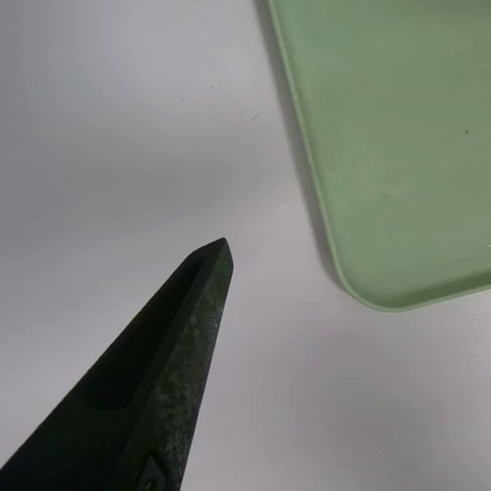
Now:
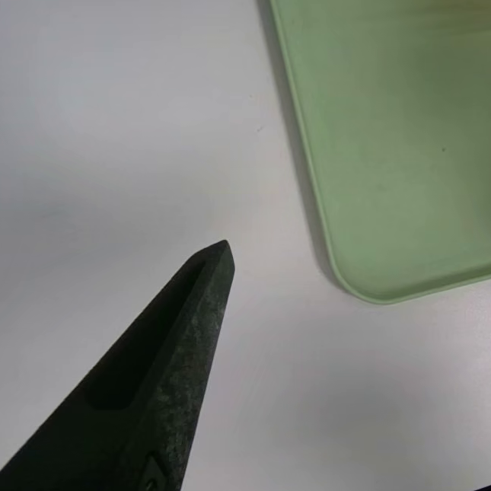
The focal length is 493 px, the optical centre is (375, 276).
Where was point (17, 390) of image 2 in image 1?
[19, 397]
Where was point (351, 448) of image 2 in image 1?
[361, 454]
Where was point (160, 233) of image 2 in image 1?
[151, 235]
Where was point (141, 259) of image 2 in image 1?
[134, 264]
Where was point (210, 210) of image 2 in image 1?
[203, 209]
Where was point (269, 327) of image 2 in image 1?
[272, 333]
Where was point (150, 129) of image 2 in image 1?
[133, 120]
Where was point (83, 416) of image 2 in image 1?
on the gripper
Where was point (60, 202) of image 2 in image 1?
[43, 205]
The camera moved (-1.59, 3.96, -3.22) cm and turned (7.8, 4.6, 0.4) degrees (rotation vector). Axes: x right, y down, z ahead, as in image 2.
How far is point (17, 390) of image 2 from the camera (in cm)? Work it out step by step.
Same point in image 1: (19, 397)
Lens distortion: too large to triangulate
Depth ~ 27.4 cm
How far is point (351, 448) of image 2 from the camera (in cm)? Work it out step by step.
Same point in image 1: (361, 454)
Lens distortion: small
With the camera's turn undone = (361, 454) rotated by (-7.8, -4.6, -0.4) degrees = (321, 536)
Parallax in y = 536 - 448 = 88 px
Pixels from centre = 536 - 276 = 260 px
Depth = (focal length * move down - pixels from centre * move ahead) / parallax = (493 * 3.96 - 260 * (-3.22)) / 88 = (1952.28 - (-837.2)) / 88 = 2789.48 / 88 = 31.7 cm
